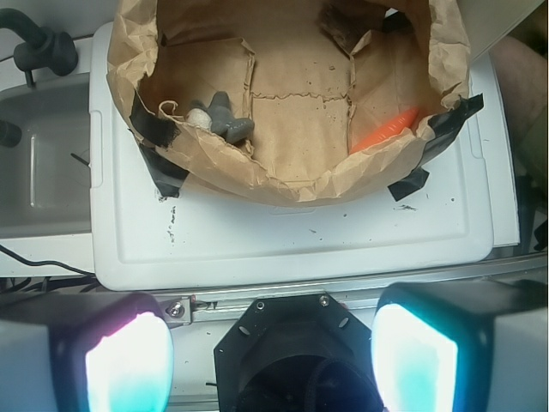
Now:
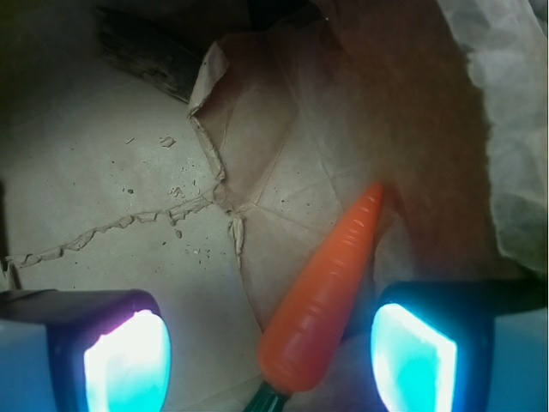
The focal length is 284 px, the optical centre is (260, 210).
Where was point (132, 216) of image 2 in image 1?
[308, 93]
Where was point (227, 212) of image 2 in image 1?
[349, 102]
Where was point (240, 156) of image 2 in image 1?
[362, 81]
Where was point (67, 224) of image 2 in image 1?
[280, 87]
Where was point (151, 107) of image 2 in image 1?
[328, 52]
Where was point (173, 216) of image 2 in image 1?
[325, 98]
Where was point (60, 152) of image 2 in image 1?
[285, 58]
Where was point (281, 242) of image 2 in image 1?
[368, 123]
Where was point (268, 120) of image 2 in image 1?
[378, 70]
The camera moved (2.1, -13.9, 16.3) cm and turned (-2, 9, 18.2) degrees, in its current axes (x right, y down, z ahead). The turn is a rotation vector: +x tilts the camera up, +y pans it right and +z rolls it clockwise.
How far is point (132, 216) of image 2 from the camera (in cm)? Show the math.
In image 1: (308, 93)
Lens distortion: small
With the camera's turn undone = (308, 93) rotated by (2, -9, -18.2) degrees = (223, 80)
Parallax in y = 80 - 216 = -136 px
Pixels from centre = 80 - 210 = -130 px
Depth = (focal length * move down - pixels from centre * move ahead) / parallax = (284 * (-13.9) - (-130) * 16.3) / (-136) = (-3947.6 - (-2119)) / (-136) = -1828.6 / (-136) = 13.4 cm
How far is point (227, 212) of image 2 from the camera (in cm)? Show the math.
In image 1: (349, 102)
Lens distortion: small
With the camera's turn undone = (349, 102) rotated by (2, -9, -18.2) degrees = (265, 78)
Parallax in y = 78 - 212 = -134 px
Pixels from centre = 78 - 210 = -132 px
Depth = (focal length * move down - pixels from centre * move ahead) / parallax = (284 * (-13.9) - (-132) * 16.3) / (-134) = (-3947.6 - (-2151.6)) / (-134) = -1796 / (-134) = 13.4 cm
